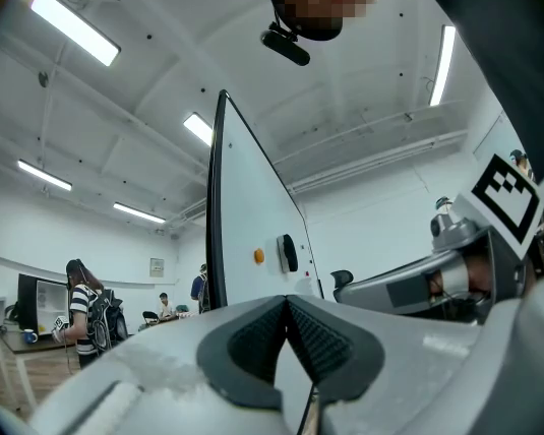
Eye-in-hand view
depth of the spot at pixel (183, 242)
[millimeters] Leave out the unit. 4965
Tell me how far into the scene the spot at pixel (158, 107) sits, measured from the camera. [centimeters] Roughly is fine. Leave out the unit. 184
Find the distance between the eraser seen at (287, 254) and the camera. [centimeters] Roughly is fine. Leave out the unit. 42
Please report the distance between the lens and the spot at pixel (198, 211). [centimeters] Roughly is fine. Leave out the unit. 380
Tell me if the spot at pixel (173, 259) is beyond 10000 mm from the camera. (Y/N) N
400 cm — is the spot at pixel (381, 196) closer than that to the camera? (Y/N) Y
